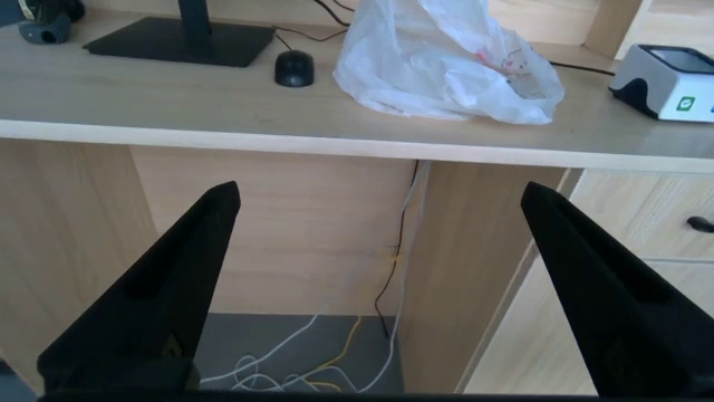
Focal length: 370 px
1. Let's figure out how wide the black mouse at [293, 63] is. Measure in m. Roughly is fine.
0.05m.
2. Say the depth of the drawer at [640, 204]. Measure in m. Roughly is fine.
0.42m.
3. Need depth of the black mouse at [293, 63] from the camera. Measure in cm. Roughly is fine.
46cm.
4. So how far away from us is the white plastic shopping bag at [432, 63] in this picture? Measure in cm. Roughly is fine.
36cm.
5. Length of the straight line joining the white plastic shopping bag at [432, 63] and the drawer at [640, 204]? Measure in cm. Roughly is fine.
30cm.
